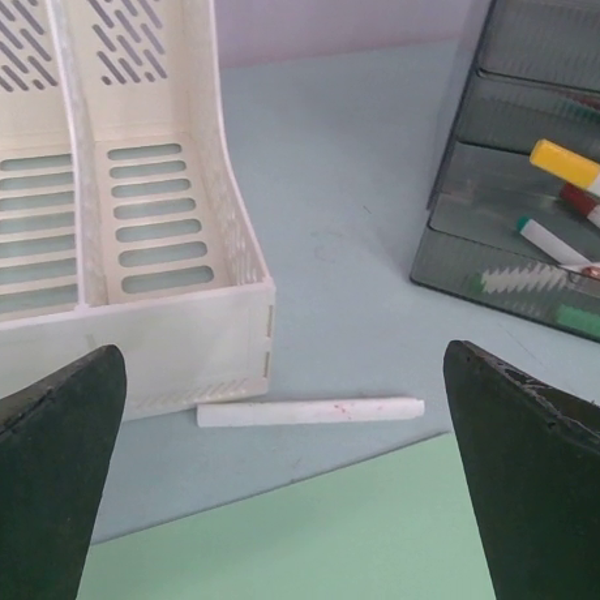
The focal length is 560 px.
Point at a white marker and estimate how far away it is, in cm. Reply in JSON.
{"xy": [371, 410], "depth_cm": 30.5}
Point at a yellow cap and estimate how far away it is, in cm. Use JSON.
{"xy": [551, 157], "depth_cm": 26.6}
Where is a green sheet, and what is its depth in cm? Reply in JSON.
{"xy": [359, 534], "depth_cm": 26.6}
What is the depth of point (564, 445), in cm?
8.5
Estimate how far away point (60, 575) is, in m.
0.108
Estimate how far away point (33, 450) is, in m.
0.097
